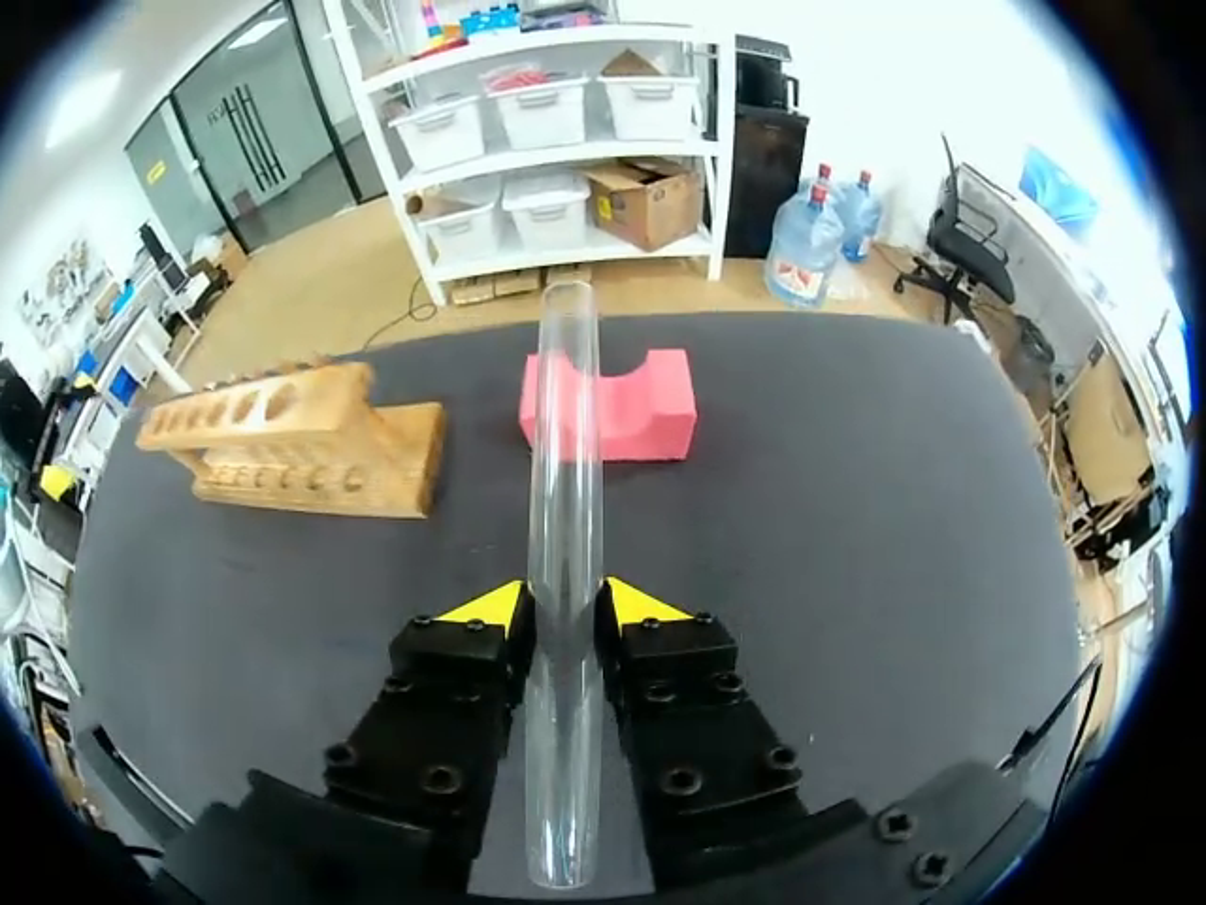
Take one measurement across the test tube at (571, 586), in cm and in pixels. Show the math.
True size ≈ 2.0 cm
Edge pixels: (530, 586), (600, 586)
Size in pixels = 600 − 530 = 70 px
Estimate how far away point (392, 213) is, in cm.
224.7
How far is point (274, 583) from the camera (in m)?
0.183
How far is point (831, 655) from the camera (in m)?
0.139
